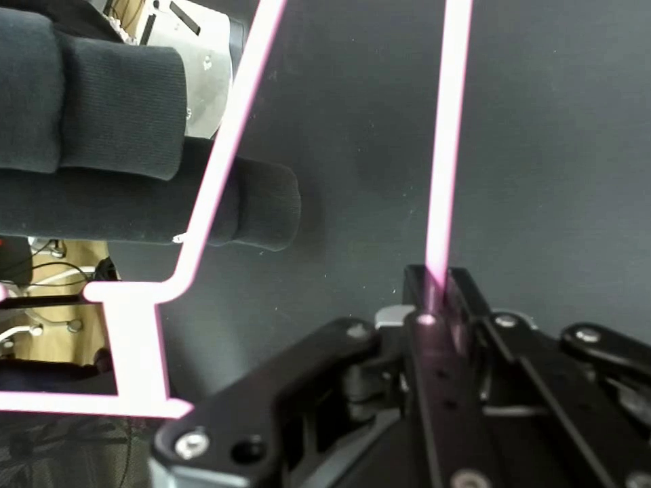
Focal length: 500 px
please estimate depth for point (2, 125)
Report lengths in cm. -> 23.8 cm
please estimate depth for point (4, 178)
Report lengths in cm. -> 27.1 cm
please estimate depth for point (554, 419)
Report lengths in cm. -> 8.6 cm
